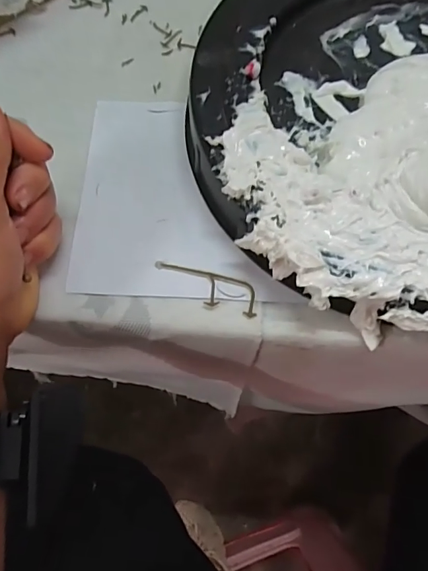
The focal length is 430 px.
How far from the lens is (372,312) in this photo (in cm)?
24.2

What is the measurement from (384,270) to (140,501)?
12.57 inches

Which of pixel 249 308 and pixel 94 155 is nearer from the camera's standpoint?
pixel 249 308

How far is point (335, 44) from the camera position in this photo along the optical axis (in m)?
0.296

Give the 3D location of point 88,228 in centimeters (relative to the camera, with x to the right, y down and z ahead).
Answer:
(-7.9, -3.6, 27.5)

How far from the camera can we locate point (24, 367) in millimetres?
542

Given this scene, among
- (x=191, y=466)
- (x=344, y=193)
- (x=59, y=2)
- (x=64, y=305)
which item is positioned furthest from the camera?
(x=191, y=466)

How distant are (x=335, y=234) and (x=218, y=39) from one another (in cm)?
15.2

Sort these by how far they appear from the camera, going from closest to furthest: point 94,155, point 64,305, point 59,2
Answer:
1. point 64,305
2. point 94,155
3. point 59,2

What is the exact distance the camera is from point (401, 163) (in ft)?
0.777

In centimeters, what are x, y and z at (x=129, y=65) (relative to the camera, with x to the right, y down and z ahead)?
(-6.4, -16.4, 32.4)

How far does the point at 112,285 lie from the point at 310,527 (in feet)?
2.080

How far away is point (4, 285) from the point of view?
0.715 ft

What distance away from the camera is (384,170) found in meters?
0.238

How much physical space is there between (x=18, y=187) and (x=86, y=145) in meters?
0.086

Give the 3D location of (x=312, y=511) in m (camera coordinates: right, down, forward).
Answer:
(0.175, 0.404, 0.775)

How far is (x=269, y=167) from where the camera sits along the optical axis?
240 mm

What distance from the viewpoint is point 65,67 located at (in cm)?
32.5

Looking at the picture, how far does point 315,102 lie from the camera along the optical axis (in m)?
0.279

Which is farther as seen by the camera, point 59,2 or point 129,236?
point 59,2

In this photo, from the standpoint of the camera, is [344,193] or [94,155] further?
[94,155]

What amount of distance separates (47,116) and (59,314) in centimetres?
14.5

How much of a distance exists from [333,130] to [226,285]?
116 millimetres
